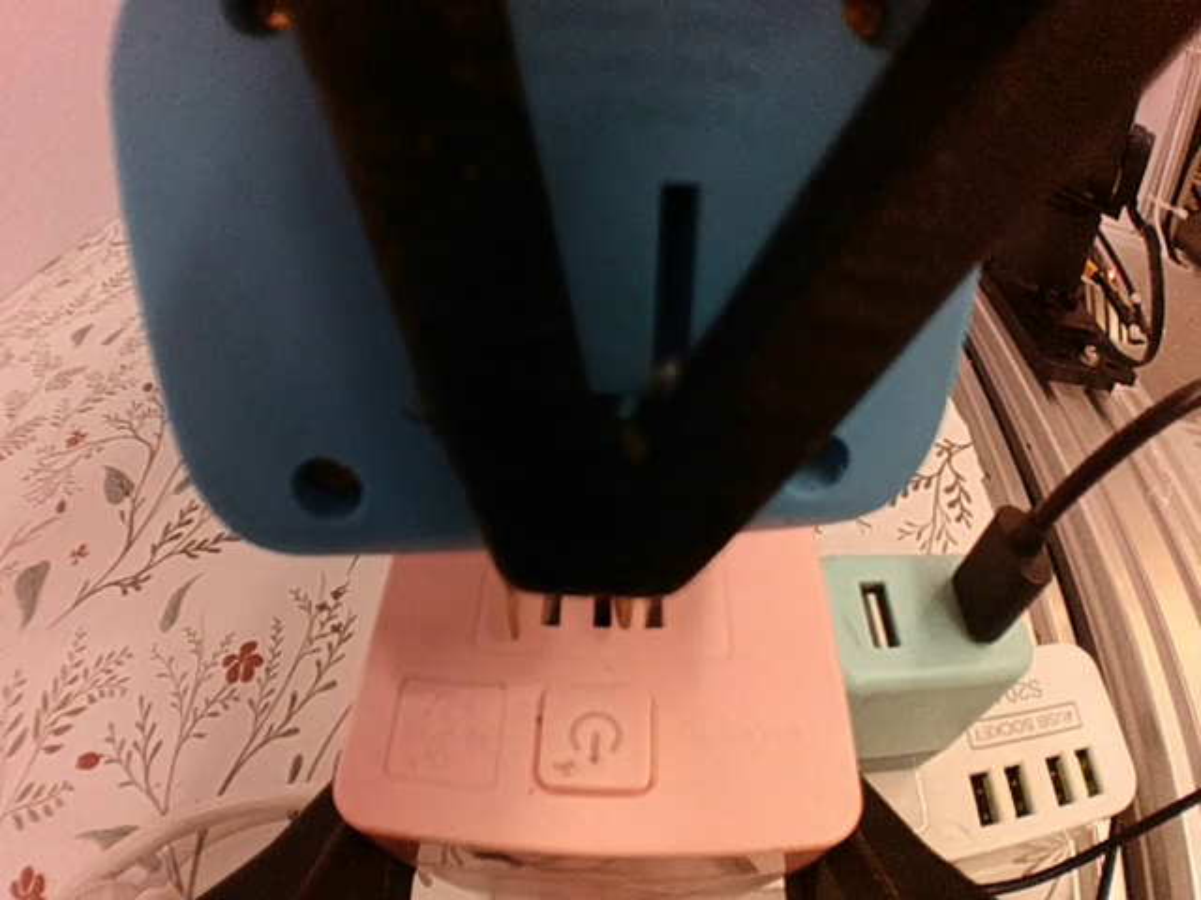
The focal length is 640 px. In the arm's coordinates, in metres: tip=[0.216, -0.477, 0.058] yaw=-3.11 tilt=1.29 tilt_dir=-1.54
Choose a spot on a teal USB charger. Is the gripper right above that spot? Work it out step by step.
Teal USB charger: pixel (920, 675)
Spot straight below the gripper: (596, 770)
Gap right in the image ≈ 0.048 m
Gap up in the image ≈ 0.003 m
Image right, in the arm's axes = (cos(yaw), sin(yaw)) = (cos(-3.11), sin(-3.11)) = (-1.000, -0.032)
Image up, in the arm's axes = (-sin(yaw), cos(yaw)) = (0.032, -1.000)
Move = gap right * image right + gap up * image up = 0.048 * (-1.000, -0.032) + 0.003 * (0.032, -1.000) = (-0.048, -0.005) m
New position = tip + move = (0.216, -0.477) + (-0.048, -0.005) = (0.168, -0.482) m
Length of the move = sqrt((-0.048)^2 + (-0.005)^2) = 0.048 m
Lined up (within 0.02 m)? 0.048 >= 0.02, so no
